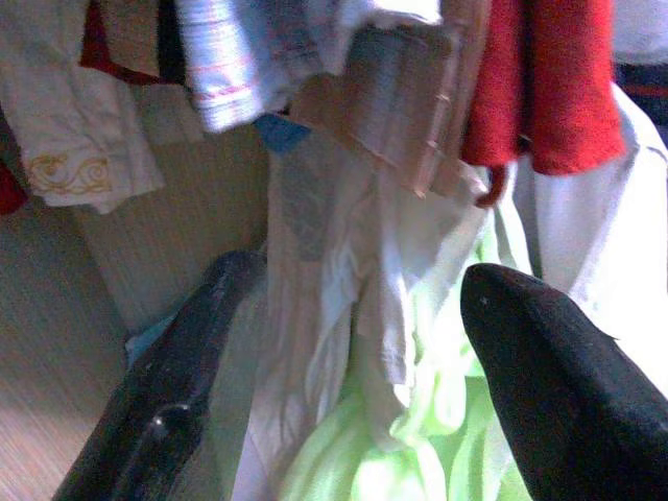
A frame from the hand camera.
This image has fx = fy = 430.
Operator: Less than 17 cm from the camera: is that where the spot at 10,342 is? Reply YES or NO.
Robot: NO
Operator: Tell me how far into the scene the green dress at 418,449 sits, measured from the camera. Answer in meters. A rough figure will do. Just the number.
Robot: 0.30
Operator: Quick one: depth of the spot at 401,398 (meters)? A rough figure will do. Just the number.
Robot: 0.26
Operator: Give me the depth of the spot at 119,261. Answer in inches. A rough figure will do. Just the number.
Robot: 23
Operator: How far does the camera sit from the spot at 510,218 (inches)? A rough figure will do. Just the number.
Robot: 10
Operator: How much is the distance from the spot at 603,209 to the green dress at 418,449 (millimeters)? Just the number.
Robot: 198
